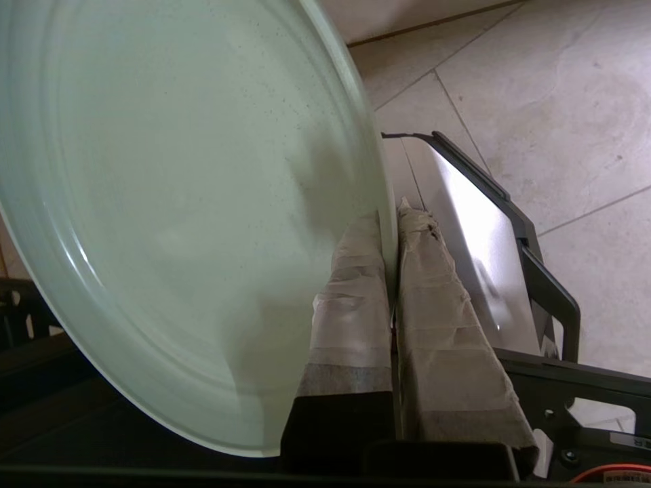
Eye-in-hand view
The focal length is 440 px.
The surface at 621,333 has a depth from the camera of 64 cm.
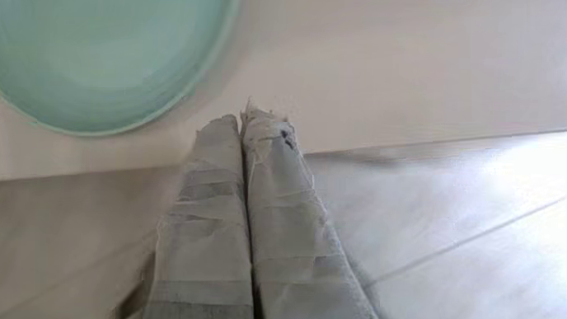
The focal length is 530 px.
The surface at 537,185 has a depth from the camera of 112 cm.
